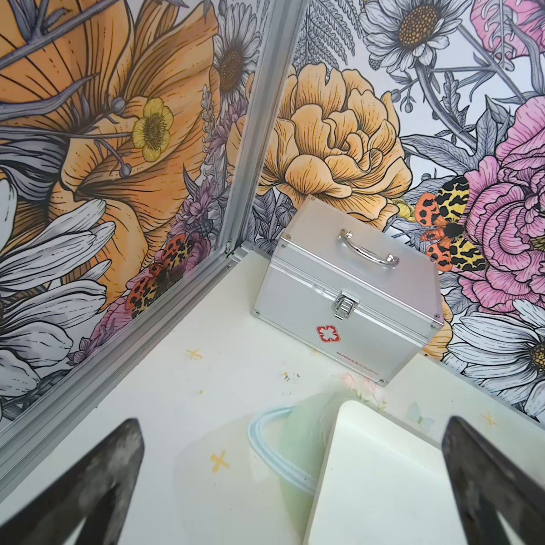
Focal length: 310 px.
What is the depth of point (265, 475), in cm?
36.2
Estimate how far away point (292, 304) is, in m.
0.477
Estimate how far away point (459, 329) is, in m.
0.576
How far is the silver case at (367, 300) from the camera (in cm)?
42.8
